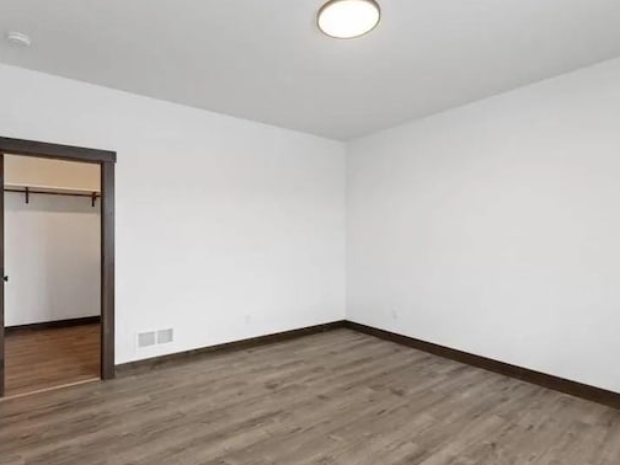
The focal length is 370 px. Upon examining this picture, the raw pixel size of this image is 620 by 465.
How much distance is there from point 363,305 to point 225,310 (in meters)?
1.97

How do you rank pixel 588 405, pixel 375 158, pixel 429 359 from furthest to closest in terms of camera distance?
1. pixel 375 158
2. pixel 429 359
3. pixel 588 405

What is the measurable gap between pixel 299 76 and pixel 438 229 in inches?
90.3

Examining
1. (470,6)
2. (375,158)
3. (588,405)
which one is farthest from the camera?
(375,158)

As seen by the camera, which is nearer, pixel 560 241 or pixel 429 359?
pixel 560 241

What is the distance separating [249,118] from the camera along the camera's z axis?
4490mm

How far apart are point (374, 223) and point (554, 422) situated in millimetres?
2891

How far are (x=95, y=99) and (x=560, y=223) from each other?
4372mm

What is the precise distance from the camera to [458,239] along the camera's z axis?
416cm

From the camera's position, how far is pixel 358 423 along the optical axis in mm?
2729

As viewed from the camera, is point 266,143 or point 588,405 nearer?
point 588,405

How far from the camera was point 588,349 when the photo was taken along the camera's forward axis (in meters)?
3.23

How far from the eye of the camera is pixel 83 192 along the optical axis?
5469 millimetres

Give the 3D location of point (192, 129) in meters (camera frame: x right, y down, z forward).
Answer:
(-1.29, -1.13, 4.05)

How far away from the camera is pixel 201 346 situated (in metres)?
4.11

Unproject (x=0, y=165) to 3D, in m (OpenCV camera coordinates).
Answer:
(-2.62, -0.57, 3.06)

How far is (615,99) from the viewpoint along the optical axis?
3.10 m

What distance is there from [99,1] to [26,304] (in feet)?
15.3

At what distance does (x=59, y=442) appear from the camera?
2.38 meters

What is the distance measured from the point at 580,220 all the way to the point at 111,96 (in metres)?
4.37

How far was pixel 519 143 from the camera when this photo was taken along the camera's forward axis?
3661 millimetres

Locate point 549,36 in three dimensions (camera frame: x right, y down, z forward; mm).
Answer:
(1700, -1399, 2750)

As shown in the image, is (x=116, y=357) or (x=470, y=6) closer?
(x=470, y=6)
